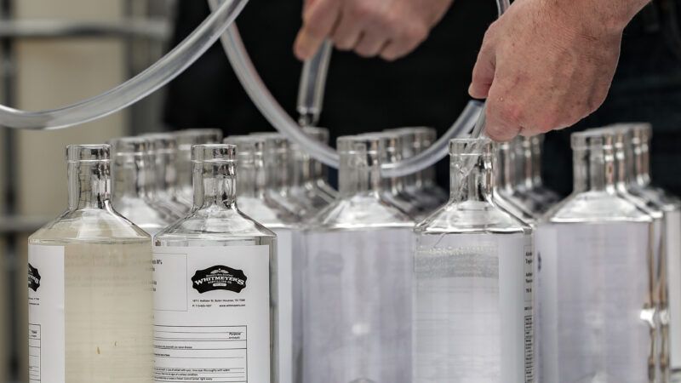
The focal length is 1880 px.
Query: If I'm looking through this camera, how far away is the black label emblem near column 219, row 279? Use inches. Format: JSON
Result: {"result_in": 53}
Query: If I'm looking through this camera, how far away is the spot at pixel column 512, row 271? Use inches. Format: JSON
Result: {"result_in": 54}
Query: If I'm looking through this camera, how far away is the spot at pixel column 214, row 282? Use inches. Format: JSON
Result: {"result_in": 53}
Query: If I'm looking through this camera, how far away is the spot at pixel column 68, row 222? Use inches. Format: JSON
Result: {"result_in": 54}
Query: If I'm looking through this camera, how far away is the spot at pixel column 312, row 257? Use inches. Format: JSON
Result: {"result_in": 59}
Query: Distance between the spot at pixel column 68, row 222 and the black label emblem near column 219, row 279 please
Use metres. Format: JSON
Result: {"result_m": 0.12}
